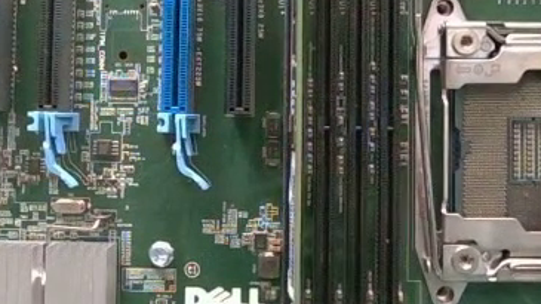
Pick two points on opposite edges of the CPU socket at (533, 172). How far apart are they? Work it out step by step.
Physical size ≈ 8.4 cm
Endpoints: (533, 280), (535, 23)
Size in the image = √((535 − 533)² + (280 − 23)²) = 257 px
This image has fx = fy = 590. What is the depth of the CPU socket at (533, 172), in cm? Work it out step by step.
Depth = focal length × physical size / size in the image = 590 × 8.4 / 257 = 19.3 cm
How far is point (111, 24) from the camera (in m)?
0.20
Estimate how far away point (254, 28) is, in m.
0.19
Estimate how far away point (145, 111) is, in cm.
19.8
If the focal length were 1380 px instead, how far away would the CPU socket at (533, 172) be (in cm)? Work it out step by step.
Depth = focal length × physical size / size in the image = 1380 × 8.4 / 257 = 45.1 cm
